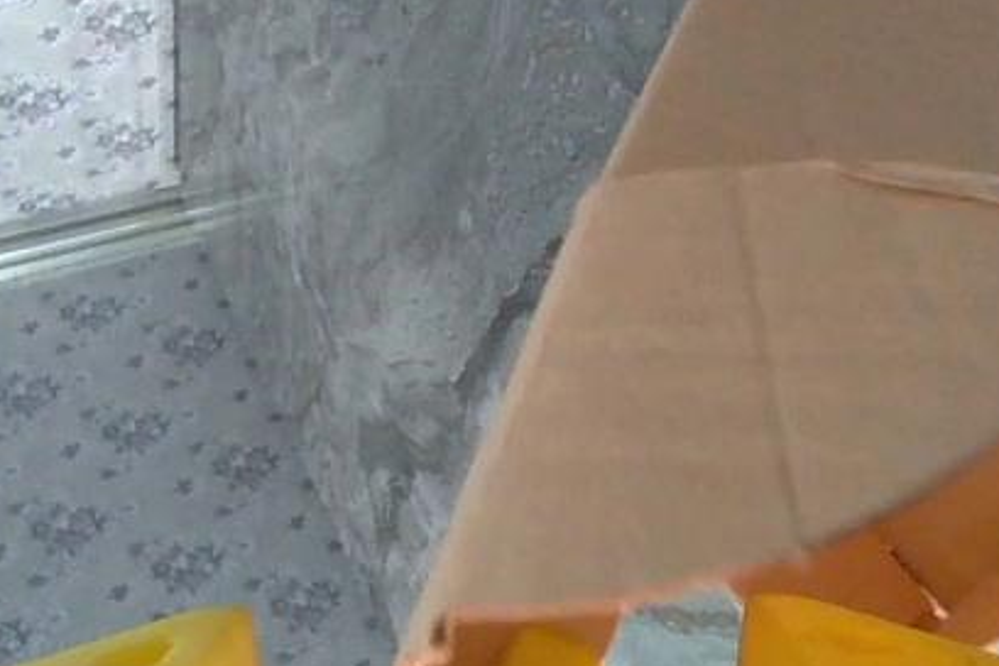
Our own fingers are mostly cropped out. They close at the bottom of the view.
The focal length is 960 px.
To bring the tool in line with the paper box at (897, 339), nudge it right.
